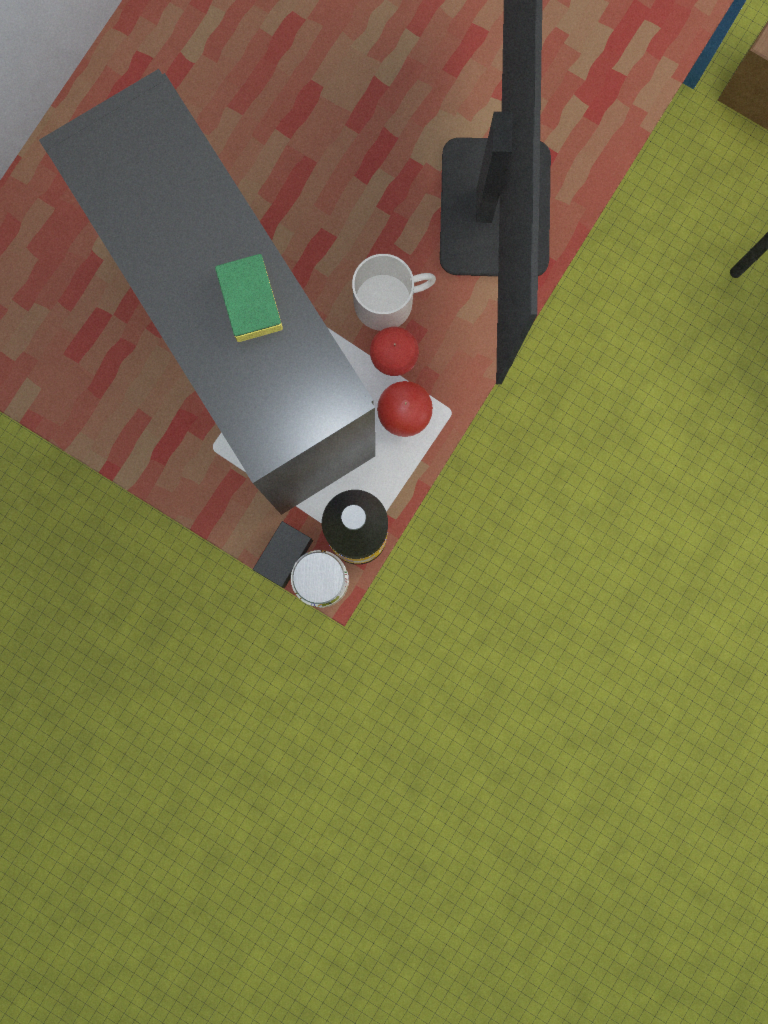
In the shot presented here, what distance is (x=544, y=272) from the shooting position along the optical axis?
5.851 ft

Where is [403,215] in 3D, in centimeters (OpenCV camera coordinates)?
(3.1, -46.4, 179.1)

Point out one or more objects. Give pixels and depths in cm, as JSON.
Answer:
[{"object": "monitor", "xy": [508, 181], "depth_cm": 155.9}, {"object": "jar", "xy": [319, 578], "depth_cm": 163.1}]

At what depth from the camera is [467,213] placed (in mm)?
1782

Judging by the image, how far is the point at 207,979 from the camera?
2.563 m

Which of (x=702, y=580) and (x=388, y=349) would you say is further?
(x=702, y=580)

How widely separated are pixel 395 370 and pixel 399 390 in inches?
1.61

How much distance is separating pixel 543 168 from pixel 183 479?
74.0cm

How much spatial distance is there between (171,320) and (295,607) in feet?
4.444

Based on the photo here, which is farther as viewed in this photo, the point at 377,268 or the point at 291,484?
the point at 377,268

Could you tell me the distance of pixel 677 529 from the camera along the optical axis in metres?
2.665

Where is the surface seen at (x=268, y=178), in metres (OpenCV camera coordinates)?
(-0.181, -0.523, 1.796)

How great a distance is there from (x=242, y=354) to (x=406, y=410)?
0.380 metres

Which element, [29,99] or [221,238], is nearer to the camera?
[221,238]

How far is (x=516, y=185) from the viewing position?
4.781 ft

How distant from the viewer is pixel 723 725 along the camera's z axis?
262.2 centimetres

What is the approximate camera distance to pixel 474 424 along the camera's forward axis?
2687 mm

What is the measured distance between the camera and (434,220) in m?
1.791
